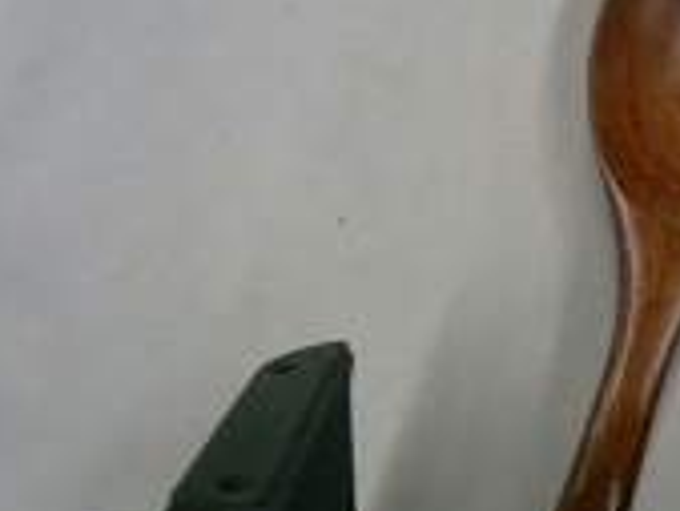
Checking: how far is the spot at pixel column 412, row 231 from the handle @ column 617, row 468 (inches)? 1.9
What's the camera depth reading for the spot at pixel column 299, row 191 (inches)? 5.7
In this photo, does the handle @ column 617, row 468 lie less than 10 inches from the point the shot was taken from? Yep
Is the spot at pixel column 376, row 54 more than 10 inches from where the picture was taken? Nope
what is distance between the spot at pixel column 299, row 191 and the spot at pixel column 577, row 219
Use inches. 1.8
